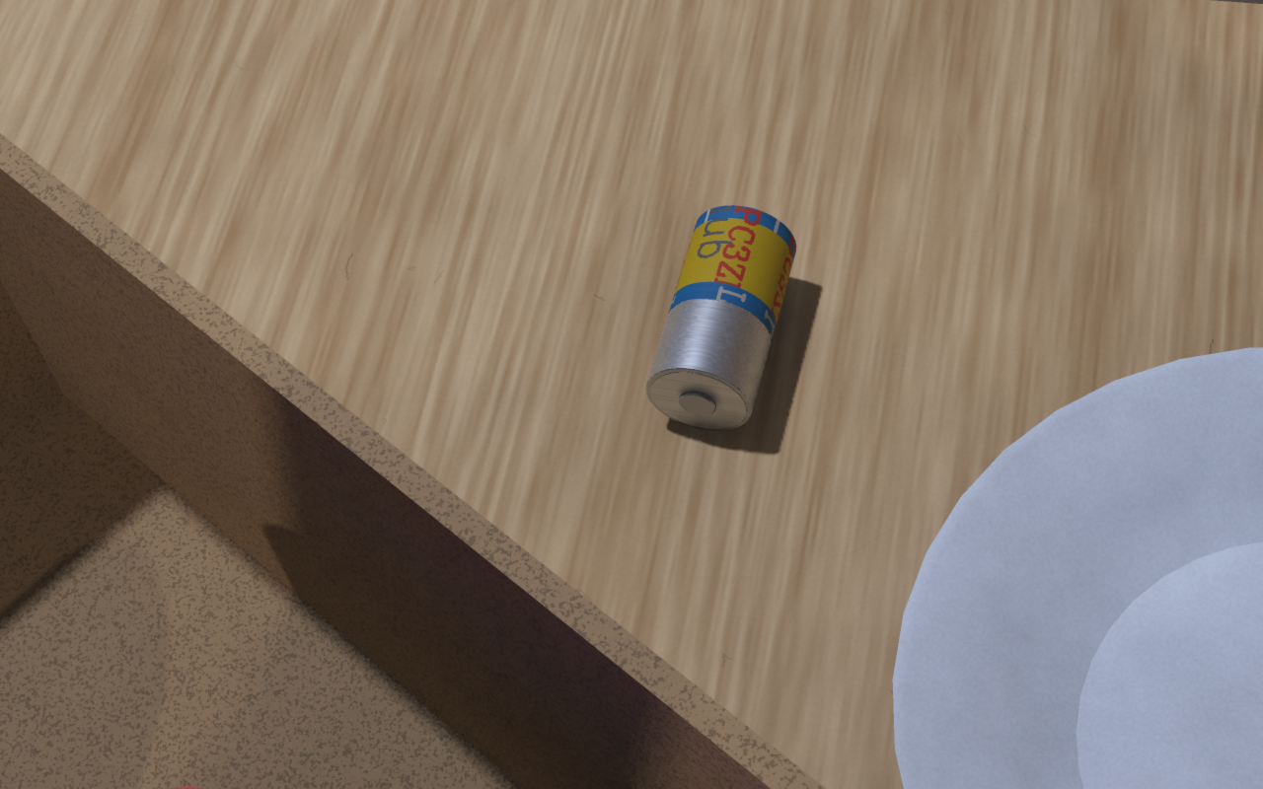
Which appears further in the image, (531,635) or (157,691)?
(157,691)

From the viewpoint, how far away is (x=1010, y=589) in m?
0.485

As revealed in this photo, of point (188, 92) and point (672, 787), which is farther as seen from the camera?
point (188, 92)

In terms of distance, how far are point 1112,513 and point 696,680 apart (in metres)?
0.102

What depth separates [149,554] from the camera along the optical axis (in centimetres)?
52.3

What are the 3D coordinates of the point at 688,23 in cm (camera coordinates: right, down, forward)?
(1.6, -10.3, 60.8)

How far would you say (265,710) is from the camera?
19.58 inches

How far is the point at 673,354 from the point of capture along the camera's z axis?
516mm

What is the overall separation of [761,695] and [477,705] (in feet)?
0.230

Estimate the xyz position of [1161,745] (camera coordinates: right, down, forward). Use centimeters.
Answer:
(11.4, 7.6, 47.3)

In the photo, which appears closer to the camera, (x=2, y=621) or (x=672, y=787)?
(x=672, y=787)

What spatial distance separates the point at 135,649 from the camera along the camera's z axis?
0.509m

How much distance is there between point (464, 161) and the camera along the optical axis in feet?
1.926

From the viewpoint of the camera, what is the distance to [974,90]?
0.585m

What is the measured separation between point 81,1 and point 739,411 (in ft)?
0.806

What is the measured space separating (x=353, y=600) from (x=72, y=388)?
110mm

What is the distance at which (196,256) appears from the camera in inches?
22.72
